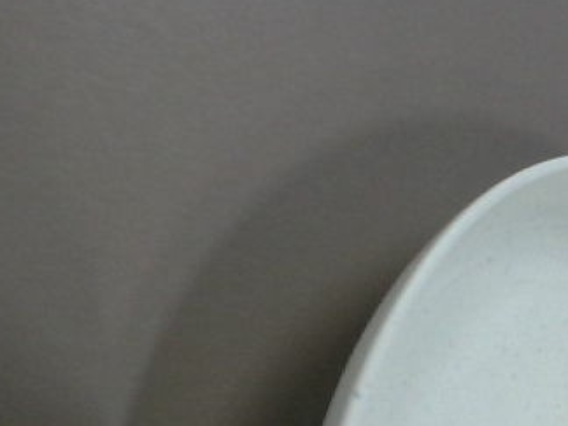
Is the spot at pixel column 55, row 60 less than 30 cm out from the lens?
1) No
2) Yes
2

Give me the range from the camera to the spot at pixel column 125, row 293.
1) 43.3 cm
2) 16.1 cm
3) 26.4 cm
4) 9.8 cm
2

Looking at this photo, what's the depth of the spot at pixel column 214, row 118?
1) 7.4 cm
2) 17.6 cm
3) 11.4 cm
2

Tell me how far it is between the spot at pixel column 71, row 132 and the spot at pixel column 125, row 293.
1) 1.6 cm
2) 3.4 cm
2

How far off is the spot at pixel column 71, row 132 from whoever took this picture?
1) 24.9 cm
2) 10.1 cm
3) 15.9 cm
3

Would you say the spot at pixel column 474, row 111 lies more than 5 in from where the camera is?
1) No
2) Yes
2

